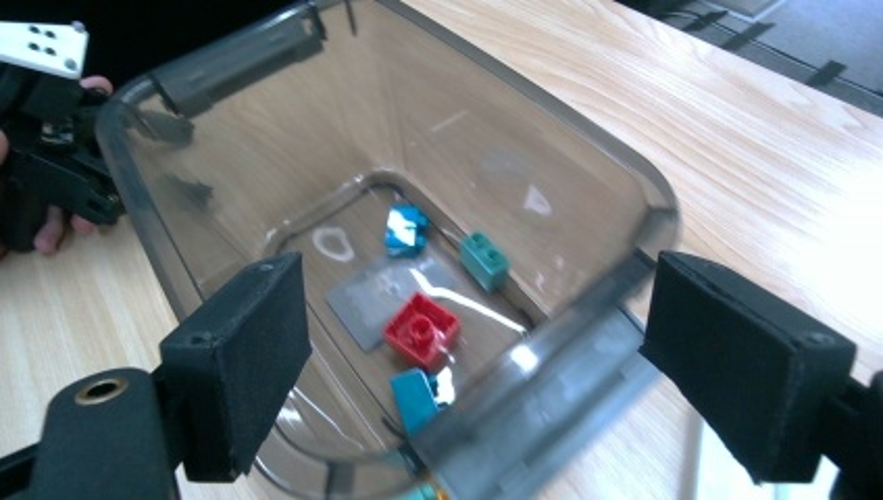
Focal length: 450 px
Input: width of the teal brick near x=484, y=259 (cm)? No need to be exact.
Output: From the image, the width of the teal brick near x=484, y=259 is estimated at 2 cm.
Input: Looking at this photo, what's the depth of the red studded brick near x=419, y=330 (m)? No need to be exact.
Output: The red studded brick near x=419, y=330 appears at a camera distance of 0.26 m.
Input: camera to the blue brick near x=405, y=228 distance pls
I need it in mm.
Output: The estimated depth of the blue brick near x=405, y=228 from the camera is 297 mm.
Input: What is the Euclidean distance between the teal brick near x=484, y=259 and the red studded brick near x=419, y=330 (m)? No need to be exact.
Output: The teal brick near x=484, y=259 and the red studded brick near x=419, y=330 are 0.06 m apart.
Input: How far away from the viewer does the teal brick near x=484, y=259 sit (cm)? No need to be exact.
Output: The distance from the camera to the teal brick near x=484, y=259 is 28 cm.
